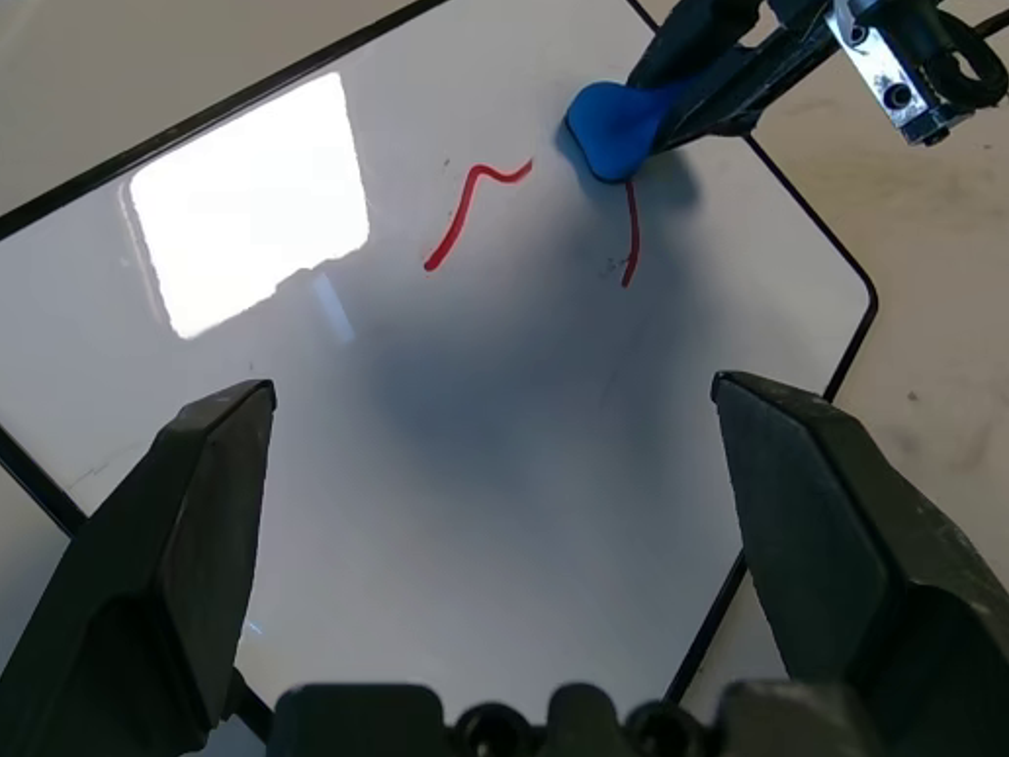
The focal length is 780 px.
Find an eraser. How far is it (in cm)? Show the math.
Position in the image: (616, 126)
Endpoints: (583, 89), (656, 134)
Size in the image = sqrt((656 - 583)^2 + (134 - 89)^2) = 86 px
Real size: about 3.1 cm
Distance = focal length * real size / size in the image = 780 * 3.1 / 86 = 28.1 cm
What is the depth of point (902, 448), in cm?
26.8
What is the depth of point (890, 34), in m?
0.154
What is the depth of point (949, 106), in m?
0.156
